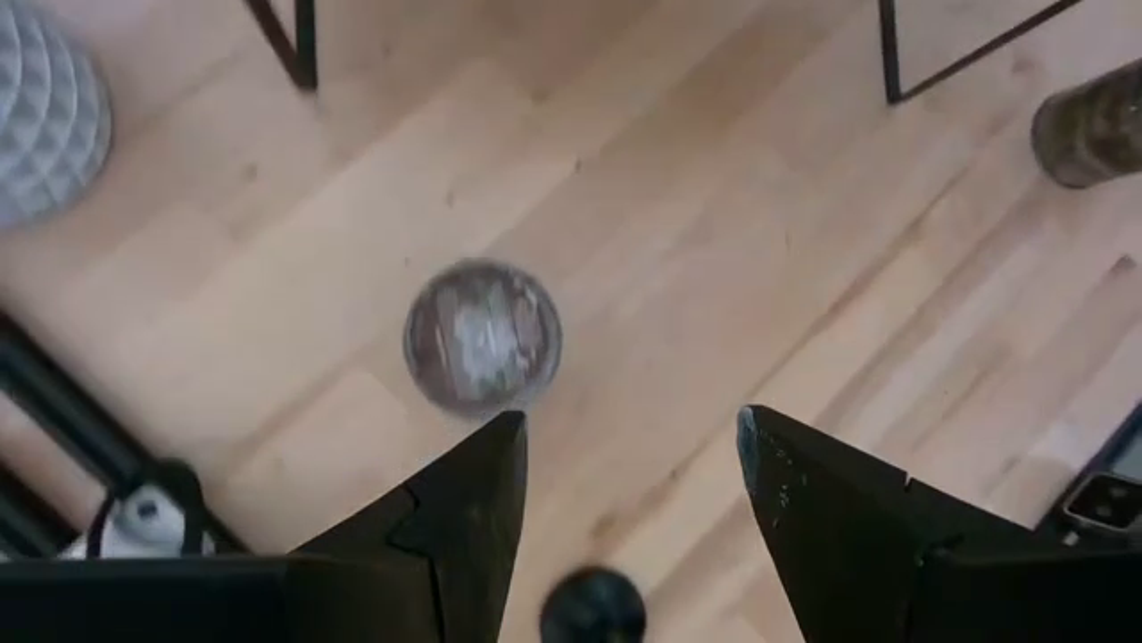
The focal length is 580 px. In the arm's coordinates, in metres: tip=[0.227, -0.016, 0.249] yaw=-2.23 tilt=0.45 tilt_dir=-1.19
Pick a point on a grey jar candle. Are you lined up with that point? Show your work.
Grey jar candle: pixel (484, 336)
Where the gripper would land: (513, 380)
Error right in the picture ≈ -0.014 m
Error up in the picture ≈ 0.021 m
Picture right, in the arm's axes = (cos(yaw), sin(yaw)) = (cos(-2.23), sin(-2.23)) = (-0.612, -0.790)
Picture up, in the arm's axes = (-sin(yaw), cos(yaw)) = (0.790, -0.612)
Move = error right × picture right + error up × picture up = -0.014 × (-0.612, -0.790) + 0.021 × (0.790, -0.612) = (0.025, -0.002) m
Goal = tip + move = (0.227, -0.016) + (0.025, -0.002) = (0.252, -0.018) m
Distance to move = √(0.025² + (-0.002)²) = 0.025 m
Lined up (within 0.02 m)? 0.025 ≥ 0.02, so no
